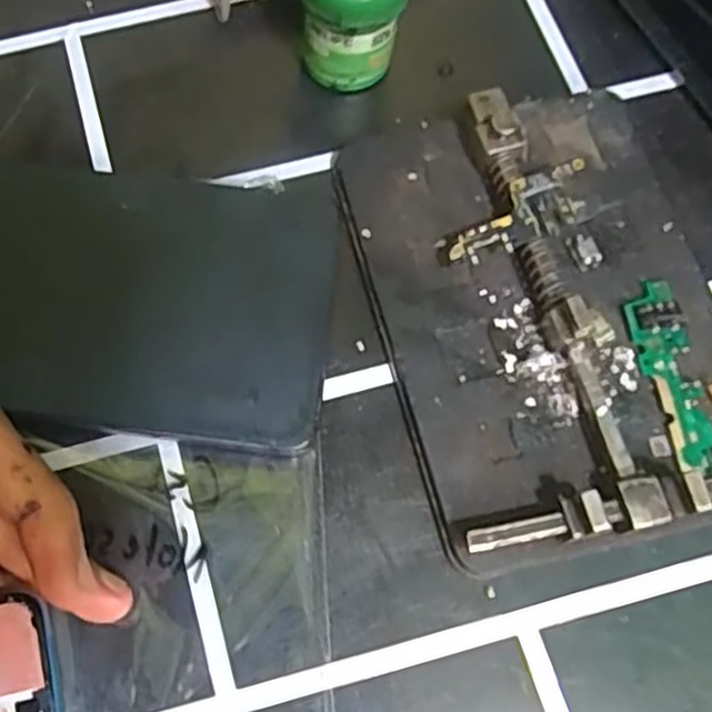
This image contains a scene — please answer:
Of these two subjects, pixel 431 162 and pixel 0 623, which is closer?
pixel 0 623

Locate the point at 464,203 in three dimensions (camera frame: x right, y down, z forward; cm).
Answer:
(3.0, -4.4, 22.9)

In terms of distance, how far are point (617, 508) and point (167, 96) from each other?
175 millimetres

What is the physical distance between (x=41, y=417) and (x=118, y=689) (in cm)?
7.1

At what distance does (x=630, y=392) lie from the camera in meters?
0.212

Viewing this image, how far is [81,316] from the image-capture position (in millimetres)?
204

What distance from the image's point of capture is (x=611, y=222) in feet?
0.758

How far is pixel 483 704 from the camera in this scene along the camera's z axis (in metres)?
0.189

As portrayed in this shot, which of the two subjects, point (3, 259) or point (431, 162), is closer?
point (3, 259)

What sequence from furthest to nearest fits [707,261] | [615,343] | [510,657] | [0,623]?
[707,261] → [615,343] → [510,657] → [0,623]

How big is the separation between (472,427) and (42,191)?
0.138 metres

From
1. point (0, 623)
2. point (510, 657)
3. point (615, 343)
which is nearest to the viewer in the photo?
point (0, 623)

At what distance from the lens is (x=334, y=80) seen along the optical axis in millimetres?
241

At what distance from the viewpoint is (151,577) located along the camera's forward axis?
18.9cm

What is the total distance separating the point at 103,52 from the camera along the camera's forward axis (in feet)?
0.806

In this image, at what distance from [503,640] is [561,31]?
19.1 centimetres

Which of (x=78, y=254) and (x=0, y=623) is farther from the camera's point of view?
(x=78, y=254)

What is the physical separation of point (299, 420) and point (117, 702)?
0.083 m

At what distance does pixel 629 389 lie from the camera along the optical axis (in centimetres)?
21.3

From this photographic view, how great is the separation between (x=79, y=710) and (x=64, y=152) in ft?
0.509

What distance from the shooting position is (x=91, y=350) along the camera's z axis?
19.9cm

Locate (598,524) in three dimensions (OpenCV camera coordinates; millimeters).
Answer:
(55, 39, 184)

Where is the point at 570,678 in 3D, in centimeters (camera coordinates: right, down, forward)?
(5.1, 7.8, 19.3)
